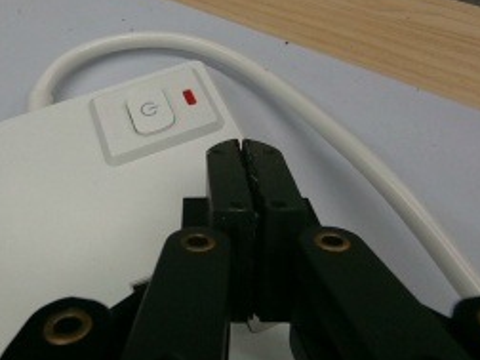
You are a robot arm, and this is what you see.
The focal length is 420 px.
The power button near 147,105 has a width of 12 millimeters.
Measured from the camera, the power button near 147,105 is 136 millimeters away.
